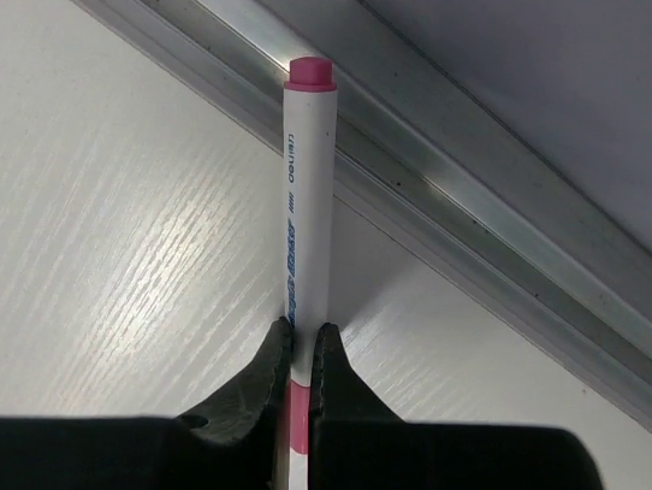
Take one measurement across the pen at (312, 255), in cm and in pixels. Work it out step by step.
True size ≈ 1.1 cm
Edge pixels: (286, 255), (330, 255)
Apparent size = 330 - 286 = 44 px
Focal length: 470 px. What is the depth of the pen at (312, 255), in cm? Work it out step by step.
Depth = focal length · true size / apparent size = 470 · 1.1 / 44 = 11.8 cm
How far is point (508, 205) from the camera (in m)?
0.135
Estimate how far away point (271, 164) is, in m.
0.120
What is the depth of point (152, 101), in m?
0.114
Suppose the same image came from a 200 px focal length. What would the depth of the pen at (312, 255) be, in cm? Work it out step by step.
Depth = focal length · true size / apparent size = 200 · 1.1 / 44 = 5.0 cm
